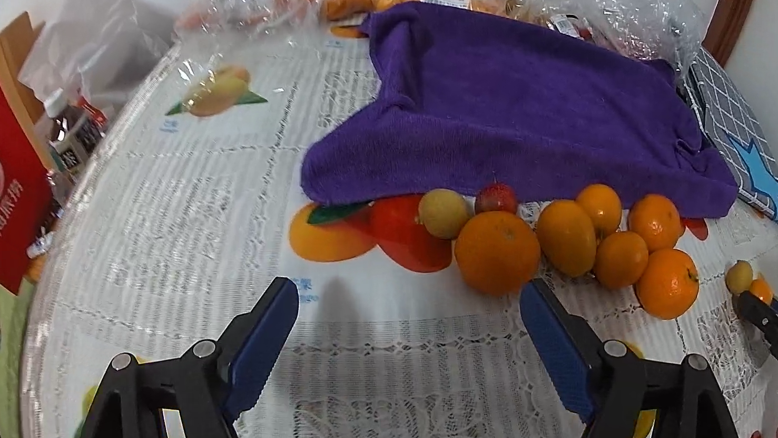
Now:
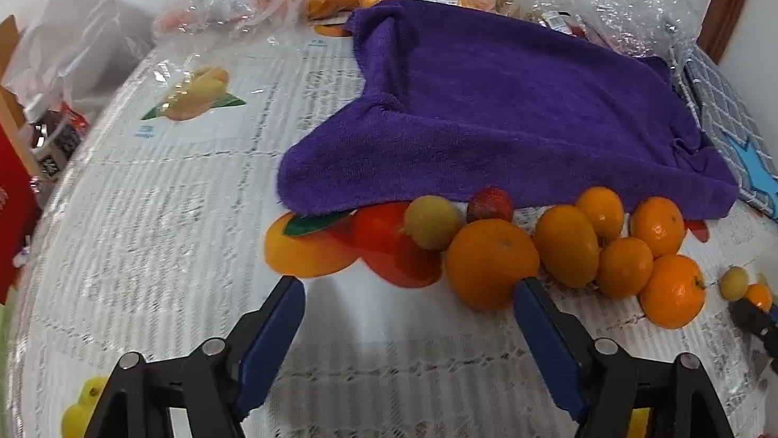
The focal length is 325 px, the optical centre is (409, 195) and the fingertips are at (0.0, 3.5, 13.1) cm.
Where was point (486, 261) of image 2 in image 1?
[492, 250]
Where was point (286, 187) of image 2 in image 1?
[310, 180]
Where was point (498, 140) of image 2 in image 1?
[505, 139]
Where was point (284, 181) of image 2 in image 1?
[308, 174]
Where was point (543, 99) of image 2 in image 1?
[550, 101]
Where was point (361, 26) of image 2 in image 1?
[376, 29]
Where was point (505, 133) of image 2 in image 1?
[512, 133]
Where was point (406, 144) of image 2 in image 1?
[420, 141]
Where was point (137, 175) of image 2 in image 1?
[163, 168]
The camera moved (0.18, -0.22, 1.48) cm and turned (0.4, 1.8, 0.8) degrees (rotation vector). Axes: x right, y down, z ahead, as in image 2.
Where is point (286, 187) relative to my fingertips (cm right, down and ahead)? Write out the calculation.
Match in image 1: (310, 180)
Lens distortion: too large to triangulate
Depth ≈ 14.8 cm
Right of the camera ≈ -5.9 cm
Down from the camera ≈ -0.3 cm
From the fingertips = (right, down, depth) − fingertips = (-5.9, -0.3, 14.8) − (0.0, 3.5, 13.1) = (-5.9, -3.8, 1.7) cm
Would closing now pinch that exact spot? no
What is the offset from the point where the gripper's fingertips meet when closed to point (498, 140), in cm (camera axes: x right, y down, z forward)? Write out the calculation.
Match in image 1: (505, 139)
Lens distortion: small
Corrected for the turn = (505, 139) rotated by (-0.4, -1.8, -0.8) degrees = (493, 141)
Disparity in x = 493 − 498 = -5 px, too small to triangulate
Depth ≈ 15.4 cm
Right of the camera ≈ 4.4 cm
Down from the camera ≈ -2.7 cm
From the fingertips = (right, down, depth) − fingertips = (4.4, -2.7, 15.4) − (0.0, 3.5, 13.1) = (4.4, -6.2, 2.3) cm
Would closing now pinch that exact spot? no
